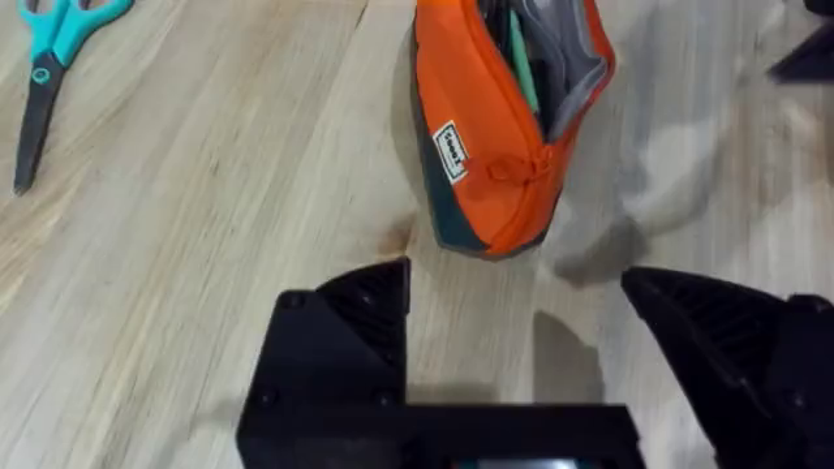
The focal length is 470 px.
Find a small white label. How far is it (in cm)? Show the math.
Pixel: (447, 138)
Edges: (442, 127), (462, 178)
Size in the image = sqrt((462 - 442)^2 + (178 - 127)^2) = 55 px
True size ≈ 3.7 cm
Distance from the camera = focal length * true size / size in the image = 470 * 3.7 / 55 = 31.6 cm
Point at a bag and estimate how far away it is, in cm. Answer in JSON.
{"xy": [497, 147], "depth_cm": 27.2}
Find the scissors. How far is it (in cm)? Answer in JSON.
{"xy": [65, 25], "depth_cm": 36.0}
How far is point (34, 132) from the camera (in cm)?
33.5
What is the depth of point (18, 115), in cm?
34.4
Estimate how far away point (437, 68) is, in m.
0.303
